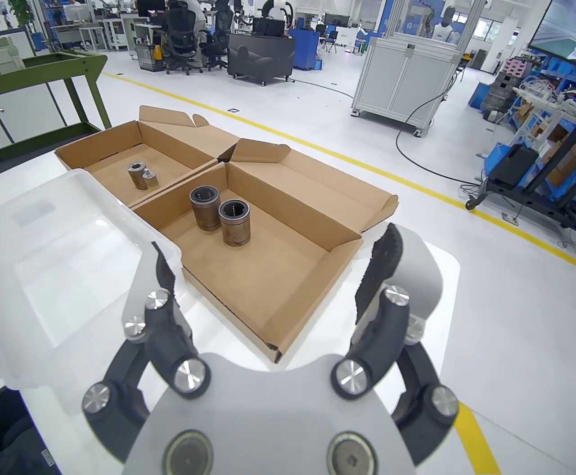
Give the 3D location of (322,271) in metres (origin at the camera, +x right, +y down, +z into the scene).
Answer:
(0.065, 0.066, 0.344)

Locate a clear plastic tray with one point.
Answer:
(67, 253)

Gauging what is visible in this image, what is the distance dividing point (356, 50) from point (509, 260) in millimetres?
7882

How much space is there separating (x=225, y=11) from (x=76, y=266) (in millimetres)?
4973

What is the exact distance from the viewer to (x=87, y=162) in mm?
527

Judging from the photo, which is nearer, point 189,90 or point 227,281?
point 227,281

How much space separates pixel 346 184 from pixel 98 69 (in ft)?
3.335

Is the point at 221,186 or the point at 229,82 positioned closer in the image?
the point at 221,186

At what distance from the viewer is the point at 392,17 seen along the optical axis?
209.0 cm

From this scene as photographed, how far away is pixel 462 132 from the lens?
9.406ft

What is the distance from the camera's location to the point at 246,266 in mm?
374

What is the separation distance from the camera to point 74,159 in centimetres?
50.1

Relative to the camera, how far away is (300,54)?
456.2cm

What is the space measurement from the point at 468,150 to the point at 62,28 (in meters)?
7.605

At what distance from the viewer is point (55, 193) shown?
1.161ft

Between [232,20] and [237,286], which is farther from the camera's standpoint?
[232,20]

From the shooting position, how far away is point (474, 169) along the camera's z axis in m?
2.117

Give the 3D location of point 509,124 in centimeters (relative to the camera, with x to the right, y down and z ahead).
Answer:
(427.2, -197.4, 363.9)
